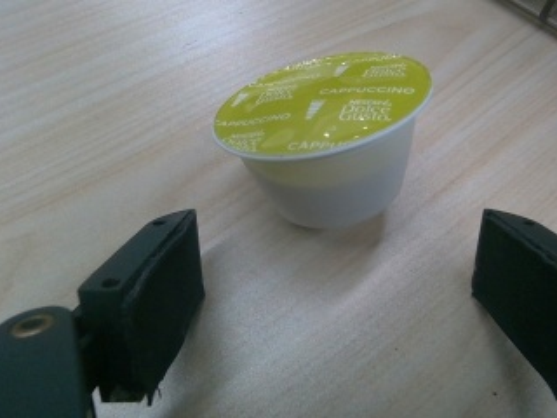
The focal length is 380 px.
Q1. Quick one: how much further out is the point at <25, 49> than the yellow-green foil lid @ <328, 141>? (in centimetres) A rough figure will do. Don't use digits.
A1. eight centimetres

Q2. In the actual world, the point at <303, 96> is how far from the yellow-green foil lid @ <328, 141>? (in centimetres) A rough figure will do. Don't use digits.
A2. two centimetres

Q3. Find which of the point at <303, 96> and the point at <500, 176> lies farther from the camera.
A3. the point at <500, 176>

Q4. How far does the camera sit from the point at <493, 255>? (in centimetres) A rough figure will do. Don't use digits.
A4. eight centimetres

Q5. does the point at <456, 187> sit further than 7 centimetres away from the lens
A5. yes

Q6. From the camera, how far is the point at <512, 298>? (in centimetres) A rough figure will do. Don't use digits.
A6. seven centimetres

